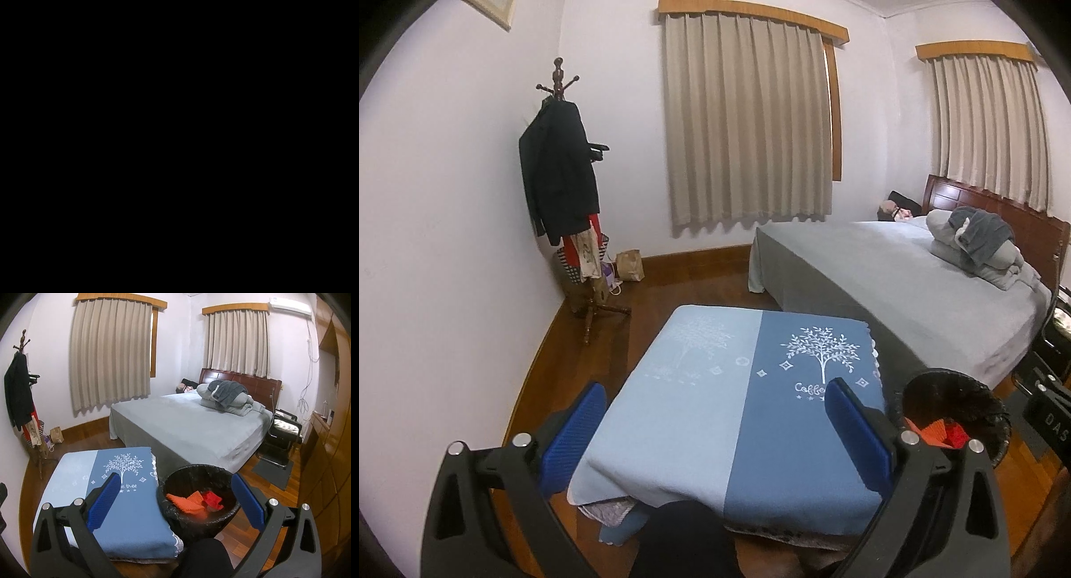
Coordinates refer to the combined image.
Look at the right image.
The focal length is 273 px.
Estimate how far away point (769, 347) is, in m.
0.687
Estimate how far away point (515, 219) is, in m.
1.116
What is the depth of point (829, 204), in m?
2.426
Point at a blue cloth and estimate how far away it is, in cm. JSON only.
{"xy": [715, 400], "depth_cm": 54.5}
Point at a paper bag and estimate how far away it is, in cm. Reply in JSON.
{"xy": [631, 265], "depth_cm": 229.9}
